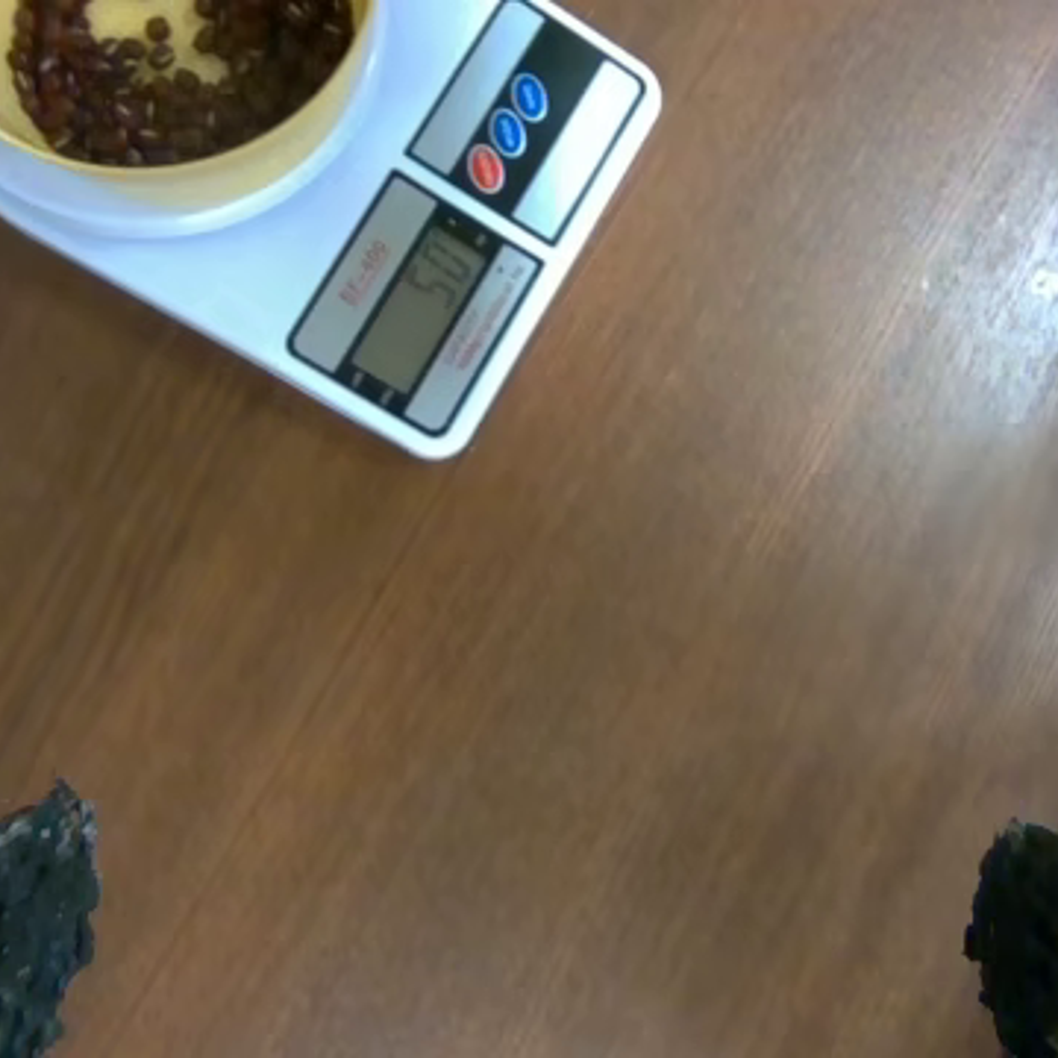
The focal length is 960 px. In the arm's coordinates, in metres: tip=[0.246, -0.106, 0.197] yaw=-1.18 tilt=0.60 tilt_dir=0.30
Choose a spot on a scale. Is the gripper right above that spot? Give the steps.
Scale: at (377, 274)
Where the gripper would land: (507, 732)
Gap right in the picture ≈ -0.042 m
Gap up in the picture ≈ 0.142 m
Picture right, in the arm's axes = (cos(yaw), sin(yaw)) = (cos(-1.18), sin(-1.18)) = (0.381, -0.925)
Picture up, in the arm's axes = (-sin(yaw), cos(yaw)) = (0.925, 0.381)
Move = gap right × picture right + gap up × picture up = -0.042 × (0.381, -0.925) + 0.142 × (0.925, 0.381) = (0.115, 0.093) m
New position = tip + move = (0.246, -0.106) + (0.115, 0.093) = (0.361, -0.013) m
Distance to move = √(0.115² + 0.093²) = 0.148 m
Lined up (within 0.02 m)? 0.148 ≥ 0.02, so no
